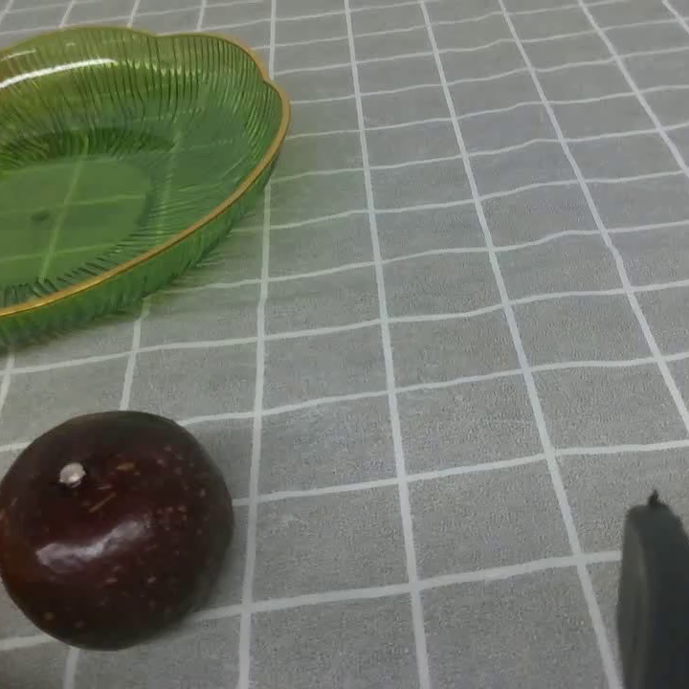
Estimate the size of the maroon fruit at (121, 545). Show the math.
True size ≈ 6.3 cm
Opposite edges: (50, 430), (170, 624)
Size in pixels = √((170 - 50)² + (624 - 430)²) = 228 px
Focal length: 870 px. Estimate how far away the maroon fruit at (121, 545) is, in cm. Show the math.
Depth = focal length · true size / size in pixels = 870 · 6.3 / 228 = 24.0 cm
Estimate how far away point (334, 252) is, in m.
0.383
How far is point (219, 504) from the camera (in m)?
0.247
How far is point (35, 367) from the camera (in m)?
0.344
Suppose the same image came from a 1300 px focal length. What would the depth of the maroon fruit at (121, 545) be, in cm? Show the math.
Depth = focal length · true size / size in pixels = 1300 · 6.3 / 228 = 35.9 cm
